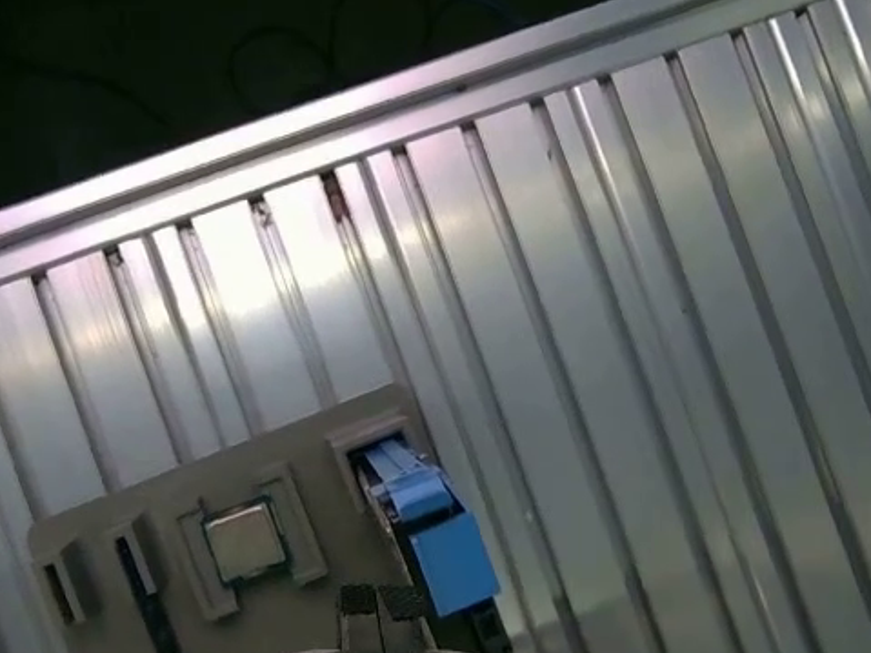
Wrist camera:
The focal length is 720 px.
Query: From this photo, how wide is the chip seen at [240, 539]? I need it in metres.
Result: 0.034 metres.
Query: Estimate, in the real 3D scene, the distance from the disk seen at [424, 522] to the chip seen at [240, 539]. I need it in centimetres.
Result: 15.5 centimetres.
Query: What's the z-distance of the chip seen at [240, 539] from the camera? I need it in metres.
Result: 0.353 metres.
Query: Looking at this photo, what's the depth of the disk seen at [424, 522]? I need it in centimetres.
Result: 22.2 centimetres.
